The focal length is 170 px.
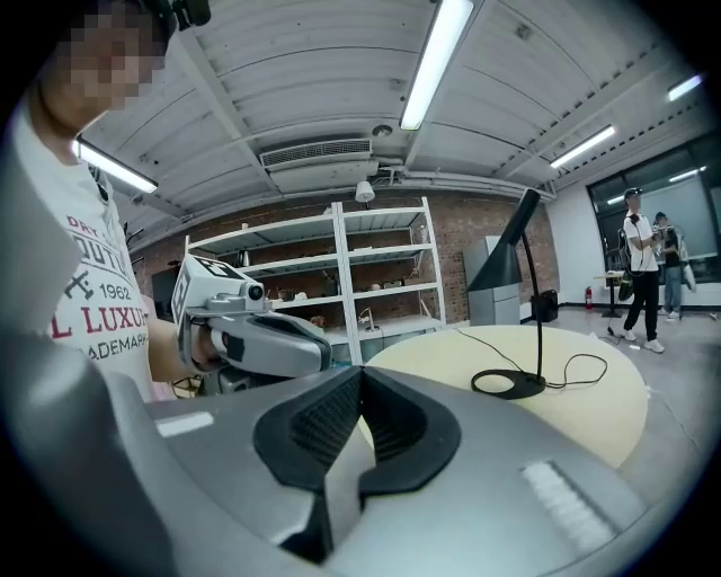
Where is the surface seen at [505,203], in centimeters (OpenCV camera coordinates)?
(274.3, -158.6, 254.1)

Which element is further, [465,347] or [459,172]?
[459,172]

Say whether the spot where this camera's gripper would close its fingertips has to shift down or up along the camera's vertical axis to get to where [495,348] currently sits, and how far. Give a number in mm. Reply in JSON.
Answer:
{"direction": "down", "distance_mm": 217}

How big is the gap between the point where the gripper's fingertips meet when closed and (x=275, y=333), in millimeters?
62

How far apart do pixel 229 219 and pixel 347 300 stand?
2.373 metres

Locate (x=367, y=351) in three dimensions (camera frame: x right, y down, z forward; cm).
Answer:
(4.3, 73.1, 180.2)

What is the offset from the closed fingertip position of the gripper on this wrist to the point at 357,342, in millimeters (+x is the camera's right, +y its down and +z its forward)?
(-55, 508, 1510)

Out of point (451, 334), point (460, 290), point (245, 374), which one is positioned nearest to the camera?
point (245, 374)

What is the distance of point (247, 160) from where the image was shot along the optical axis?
1.642 metres

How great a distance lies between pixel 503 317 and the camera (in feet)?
5.890

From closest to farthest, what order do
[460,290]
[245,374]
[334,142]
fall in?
[245,374] < [334,142] < [460,290]

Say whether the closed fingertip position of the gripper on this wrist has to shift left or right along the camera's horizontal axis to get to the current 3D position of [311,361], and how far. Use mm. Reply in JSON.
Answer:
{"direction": "left", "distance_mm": 28}

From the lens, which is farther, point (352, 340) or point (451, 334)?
point (352, 340)

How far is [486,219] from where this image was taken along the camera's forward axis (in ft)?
8.120

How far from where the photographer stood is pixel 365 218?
1786 millimetres

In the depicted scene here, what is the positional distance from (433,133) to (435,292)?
7.035 ft

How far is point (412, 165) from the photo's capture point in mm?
2269

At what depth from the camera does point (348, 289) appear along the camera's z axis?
5.341ft

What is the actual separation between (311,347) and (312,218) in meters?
1.746

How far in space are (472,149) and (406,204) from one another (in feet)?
4.447

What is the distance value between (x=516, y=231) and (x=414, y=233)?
2067mm

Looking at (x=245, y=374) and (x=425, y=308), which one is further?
(x=425, y=308)

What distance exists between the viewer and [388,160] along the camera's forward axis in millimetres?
1909

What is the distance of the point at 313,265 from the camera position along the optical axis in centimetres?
201.1

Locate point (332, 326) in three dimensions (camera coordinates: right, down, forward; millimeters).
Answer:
(-414, 551, 2203)

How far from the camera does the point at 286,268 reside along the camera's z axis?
2.005 meters

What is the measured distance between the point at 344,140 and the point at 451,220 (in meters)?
1.921
